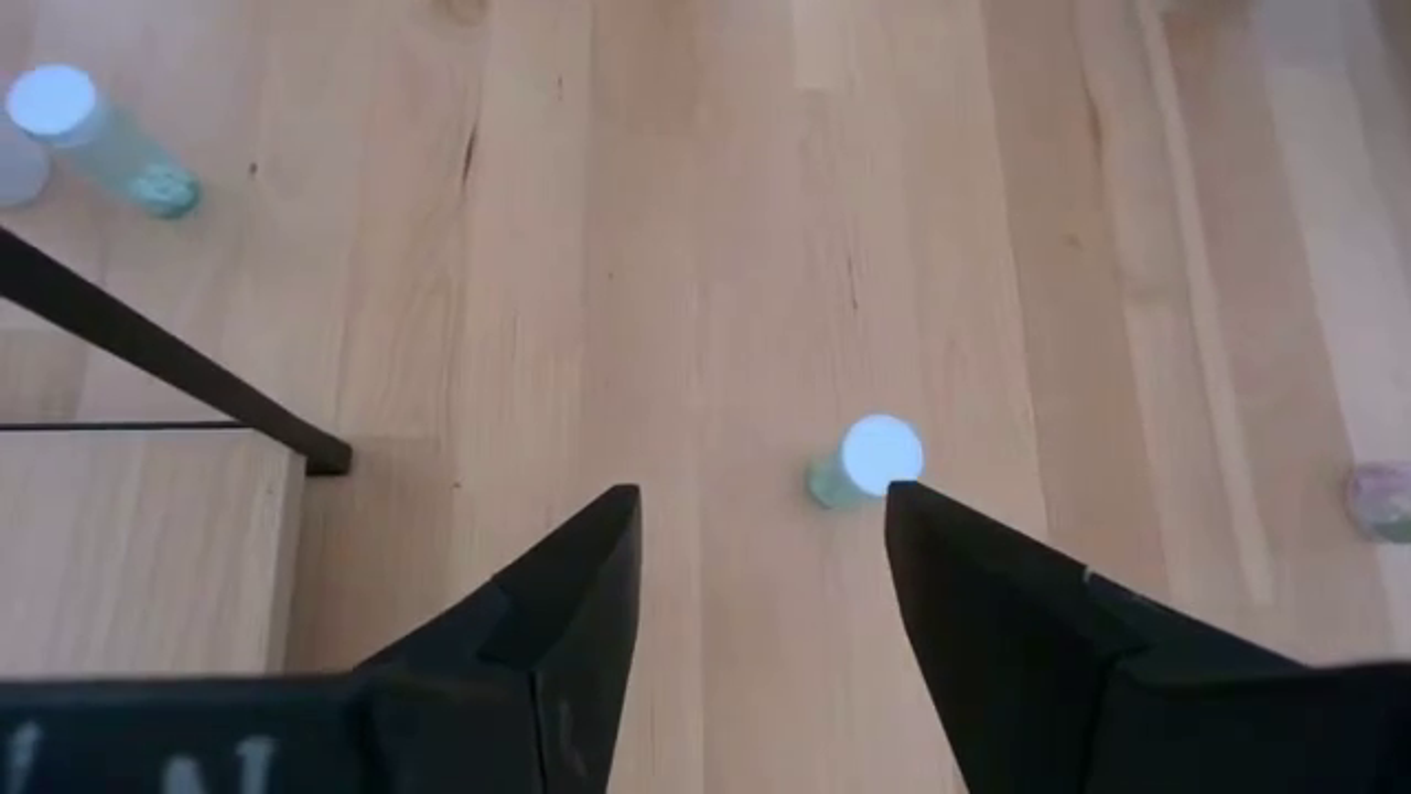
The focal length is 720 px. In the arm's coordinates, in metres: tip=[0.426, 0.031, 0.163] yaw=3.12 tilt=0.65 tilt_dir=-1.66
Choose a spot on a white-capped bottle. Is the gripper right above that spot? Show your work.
White-capped bottle: at (876, 455)
Where the gripper would land: (706, 577)
Error right in the picture ≈ 0.050 m
Error up in the picture ≈ 0.035 m
Picture right, in the arm's axes = (cos(yaw), sin(yaw)) = (cos(3.12), sin(3.12)) = (-1.000, 0.022)
Picture up, in the arm's axes = (-sin(yaw), cos(yaw)) = (-0.022, -1.000)
Move = error right × picture right + error up × picture up = 0.050 × (-1.000, 0.022) + 0.035 × (-0.022, -1.000) = (-0.051, -0.034) m
Target = tip + move = (0.426, 0.031) + (-0.051, -0.034) = (0.375, -0.003) m
Length of the move = √((-0.051)² + (-0.034)²) = 0.061 m
Lined up (within 0.02 m)? 0.061 ≥ 0.02, so no
